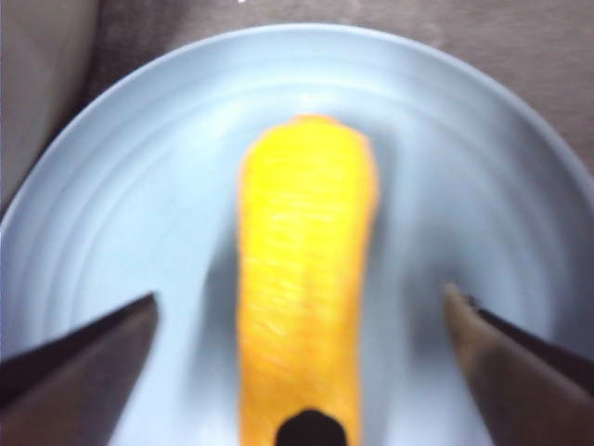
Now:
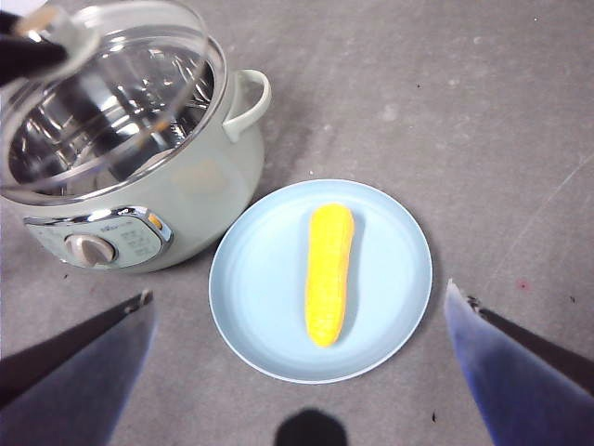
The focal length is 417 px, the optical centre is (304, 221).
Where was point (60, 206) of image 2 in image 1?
out of view
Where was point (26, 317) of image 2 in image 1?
out of view
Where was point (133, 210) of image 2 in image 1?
out of view
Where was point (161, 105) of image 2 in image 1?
out of view
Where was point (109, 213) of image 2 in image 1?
out of view
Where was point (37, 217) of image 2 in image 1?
out of view
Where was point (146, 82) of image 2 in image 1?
out of view
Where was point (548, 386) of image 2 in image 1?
on the gripper
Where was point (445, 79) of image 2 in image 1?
out of view
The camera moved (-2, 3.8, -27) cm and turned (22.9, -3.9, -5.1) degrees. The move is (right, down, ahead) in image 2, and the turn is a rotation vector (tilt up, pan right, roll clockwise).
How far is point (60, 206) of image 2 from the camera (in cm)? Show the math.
Same point in image 1: out of view, so can't triangulate
Estimated depth ≈ 32.6 cm
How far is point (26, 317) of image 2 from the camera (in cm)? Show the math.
Same point in image 1: out of view, so can't triangulate
Estimated depth ≈ 43.1 cm
